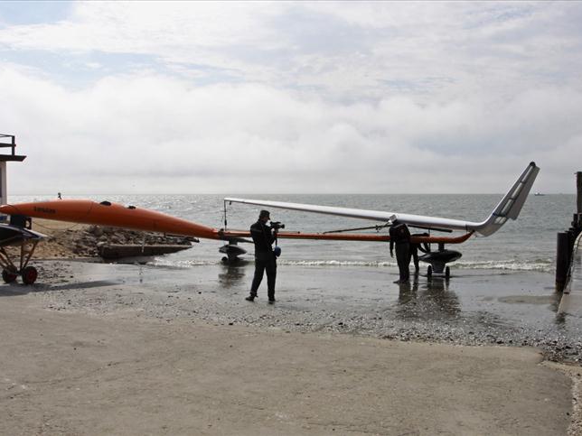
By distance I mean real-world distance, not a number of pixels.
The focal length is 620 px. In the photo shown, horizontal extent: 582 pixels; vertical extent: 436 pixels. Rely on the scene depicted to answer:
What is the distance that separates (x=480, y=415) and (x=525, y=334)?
403cm

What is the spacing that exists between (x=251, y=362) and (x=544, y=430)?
3.64 meters

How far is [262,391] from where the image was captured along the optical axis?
22.3 ft

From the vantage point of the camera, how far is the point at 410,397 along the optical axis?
253 inches

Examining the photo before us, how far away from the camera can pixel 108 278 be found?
1644 cm

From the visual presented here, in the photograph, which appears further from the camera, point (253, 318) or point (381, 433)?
point (253, 318)

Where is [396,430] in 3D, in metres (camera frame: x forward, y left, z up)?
(5.65, -0.97, -1.96)

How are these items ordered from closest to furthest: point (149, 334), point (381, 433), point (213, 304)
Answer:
point (381, 433)
point (149, 334)
point (213, 304)

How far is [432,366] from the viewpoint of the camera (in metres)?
7.52

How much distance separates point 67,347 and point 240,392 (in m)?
3.17

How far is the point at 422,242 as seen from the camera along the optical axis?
1729 centimetres

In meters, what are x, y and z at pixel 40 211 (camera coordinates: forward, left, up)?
(17.46, 6.95, 0.17)

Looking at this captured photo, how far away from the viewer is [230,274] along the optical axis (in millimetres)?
17984

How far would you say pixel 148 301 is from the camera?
41.3ft

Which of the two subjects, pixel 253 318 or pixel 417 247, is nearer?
pixel 253 318

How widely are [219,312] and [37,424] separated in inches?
209

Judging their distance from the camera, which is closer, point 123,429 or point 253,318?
point 123,429

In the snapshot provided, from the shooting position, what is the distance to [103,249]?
73.1ft

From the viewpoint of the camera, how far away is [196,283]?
15800mm

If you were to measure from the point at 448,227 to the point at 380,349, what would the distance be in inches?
317

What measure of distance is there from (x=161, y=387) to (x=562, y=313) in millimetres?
7247

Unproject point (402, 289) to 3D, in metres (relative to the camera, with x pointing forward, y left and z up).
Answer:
(15.03, -2.73, -1.75)

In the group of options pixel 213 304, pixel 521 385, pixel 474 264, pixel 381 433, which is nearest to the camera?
pixel 381 433
